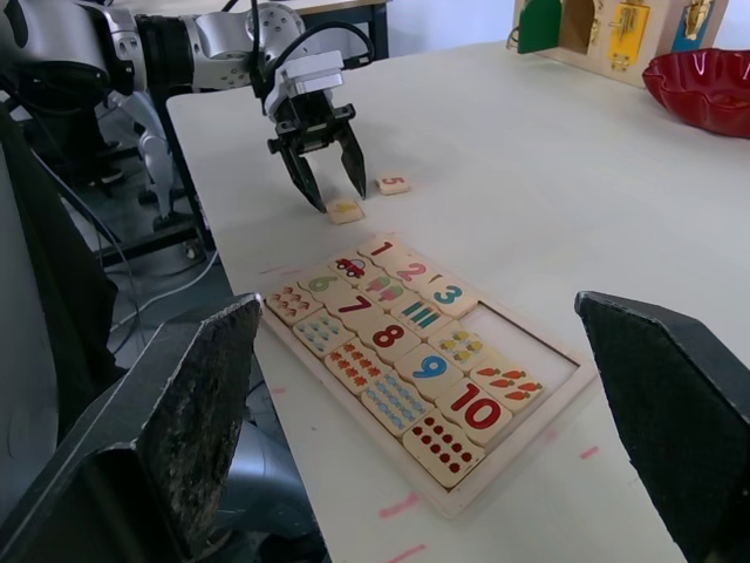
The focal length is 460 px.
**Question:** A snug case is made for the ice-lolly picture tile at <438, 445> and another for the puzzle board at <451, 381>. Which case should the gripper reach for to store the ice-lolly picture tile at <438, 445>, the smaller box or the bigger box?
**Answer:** the smaller box

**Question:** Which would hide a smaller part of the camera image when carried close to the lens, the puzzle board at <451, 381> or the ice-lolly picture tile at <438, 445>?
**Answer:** the ice-lolly picture tile

